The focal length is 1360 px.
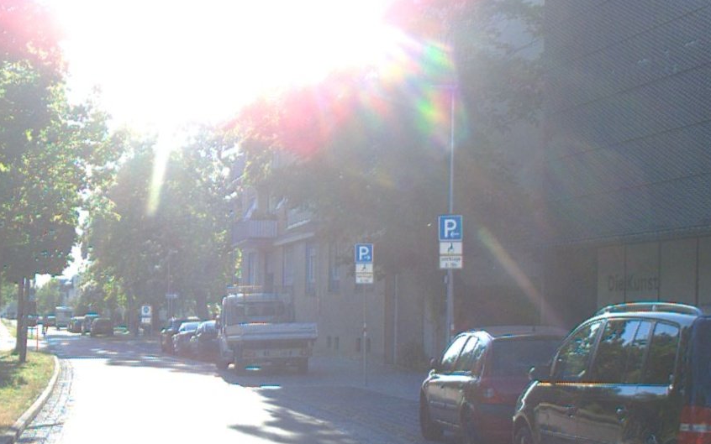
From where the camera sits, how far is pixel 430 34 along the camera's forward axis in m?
44.6

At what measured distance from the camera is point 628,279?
33.9 meters

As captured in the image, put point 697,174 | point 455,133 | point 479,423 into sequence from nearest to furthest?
point 479,423
point 697,174
point 455,133

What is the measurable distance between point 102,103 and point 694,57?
496 inches

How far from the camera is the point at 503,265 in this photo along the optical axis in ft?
147

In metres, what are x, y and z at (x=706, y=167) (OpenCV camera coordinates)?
(7.24, -1.05, 29.40)

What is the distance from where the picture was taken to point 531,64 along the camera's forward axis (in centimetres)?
4234

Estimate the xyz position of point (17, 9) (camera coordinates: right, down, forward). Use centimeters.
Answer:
(-425, -255, 1689)

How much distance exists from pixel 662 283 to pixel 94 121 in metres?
13.7

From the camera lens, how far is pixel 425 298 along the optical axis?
131ft

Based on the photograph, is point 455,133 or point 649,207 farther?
point 455,133

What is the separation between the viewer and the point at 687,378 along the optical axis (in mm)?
9300

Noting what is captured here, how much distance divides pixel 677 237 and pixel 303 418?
13.6 metres

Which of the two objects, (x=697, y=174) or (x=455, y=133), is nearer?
(x=697, y=174)

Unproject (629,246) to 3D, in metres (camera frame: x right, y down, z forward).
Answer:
(6.61, 0.59, 34.12)

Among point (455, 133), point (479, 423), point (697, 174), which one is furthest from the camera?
point (455, 133)

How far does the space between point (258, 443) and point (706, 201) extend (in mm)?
15278

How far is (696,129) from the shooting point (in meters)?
29.9

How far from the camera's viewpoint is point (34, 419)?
63.8 ft

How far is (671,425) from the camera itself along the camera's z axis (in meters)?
9.26

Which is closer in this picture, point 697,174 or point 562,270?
point 697,174

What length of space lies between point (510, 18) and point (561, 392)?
113ft

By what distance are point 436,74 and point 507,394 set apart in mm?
22963
